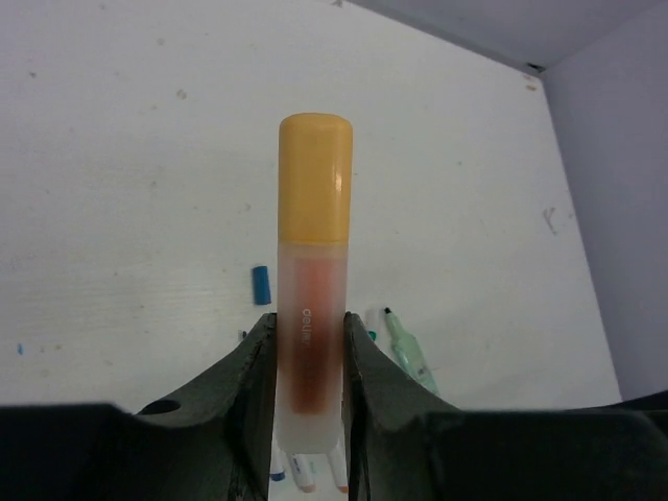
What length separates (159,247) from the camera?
29.4cm

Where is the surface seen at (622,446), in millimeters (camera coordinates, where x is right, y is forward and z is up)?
(22, 32, -15)

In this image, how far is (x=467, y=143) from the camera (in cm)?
54.4

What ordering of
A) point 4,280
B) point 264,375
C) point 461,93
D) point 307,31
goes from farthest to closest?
point 461,93 → point 307,31 → point 4,280 → point 264,375

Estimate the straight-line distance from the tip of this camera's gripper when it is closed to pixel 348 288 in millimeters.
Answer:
234

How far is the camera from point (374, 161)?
0.438 metres

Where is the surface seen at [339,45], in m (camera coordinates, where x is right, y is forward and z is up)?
(-0.001, 0.446, 0.230)

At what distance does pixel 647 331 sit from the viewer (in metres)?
0.647

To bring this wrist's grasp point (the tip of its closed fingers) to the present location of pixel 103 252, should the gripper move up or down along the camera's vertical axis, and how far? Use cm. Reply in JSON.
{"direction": "up", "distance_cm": 2.5}

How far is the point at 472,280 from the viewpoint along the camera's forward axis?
488 mm

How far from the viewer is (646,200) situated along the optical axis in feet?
2.119

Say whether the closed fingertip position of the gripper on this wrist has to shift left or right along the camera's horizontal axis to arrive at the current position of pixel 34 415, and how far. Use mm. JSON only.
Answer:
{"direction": "left", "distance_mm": 17}

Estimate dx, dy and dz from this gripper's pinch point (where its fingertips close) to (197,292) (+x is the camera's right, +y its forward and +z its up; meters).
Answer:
(-0.098, 0.155, -0.005)

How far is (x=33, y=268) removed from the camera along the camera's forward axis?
24.9 centimetres

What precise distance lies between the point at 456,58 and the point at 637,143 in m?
0.341

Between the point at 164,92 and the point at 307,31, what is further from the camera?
the point at 307,31

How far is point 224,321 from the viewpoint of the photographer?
31.0 cm

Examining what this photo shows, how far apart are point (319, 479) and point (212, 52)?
14.63 inches

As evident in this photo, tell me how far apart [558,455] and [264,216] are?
13.03 inches

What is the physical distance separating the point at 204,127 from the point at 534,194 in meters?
0.498

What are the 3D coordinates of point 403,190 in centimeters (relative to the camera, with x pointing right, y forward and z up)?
(7.0, 45.4, 7.0)

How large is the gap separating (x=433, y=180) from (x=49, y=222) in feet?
1.253

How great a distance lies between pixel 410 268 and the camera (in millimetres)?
433

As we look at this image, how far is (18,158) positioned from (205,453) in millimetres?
294

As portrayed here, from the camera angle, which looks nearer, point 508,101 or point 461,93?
point 461,93

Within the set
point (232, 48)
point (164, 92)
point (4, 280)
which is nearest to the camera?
point (4, 280)
